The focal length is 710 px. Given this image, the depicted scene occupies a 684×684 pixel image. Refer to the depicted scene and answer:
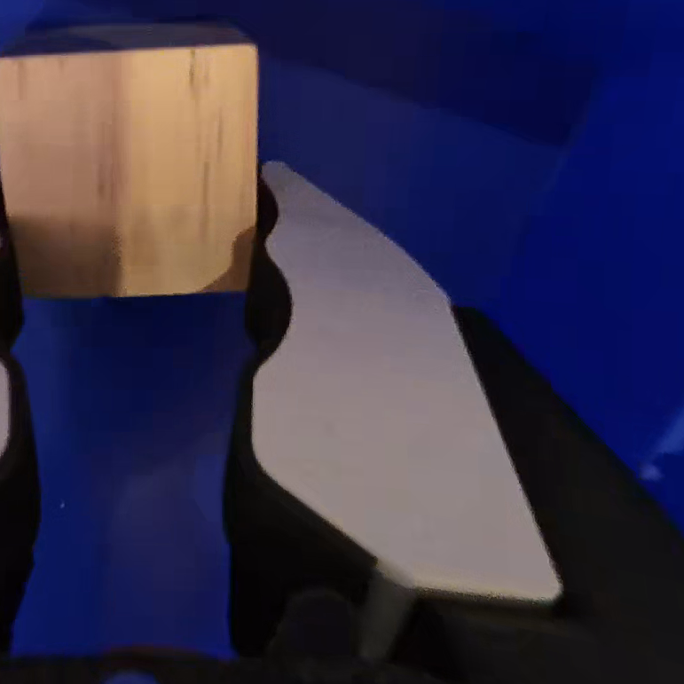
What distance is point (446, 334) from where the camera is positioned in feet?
0.315

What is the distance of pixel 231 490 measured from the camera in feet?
0.262

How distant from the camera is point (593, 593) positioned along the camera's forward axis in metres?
0.074

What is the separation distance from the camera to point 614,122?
15.4cm

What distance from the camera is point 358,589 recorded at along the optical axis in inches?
2.83

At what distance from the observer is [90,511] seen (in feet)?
0.590

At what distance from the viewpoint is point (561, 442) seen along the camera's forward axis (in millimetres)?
86

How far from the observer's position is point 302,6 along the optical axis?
0.132 metres

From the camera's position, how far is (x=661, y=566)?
77 millimetres
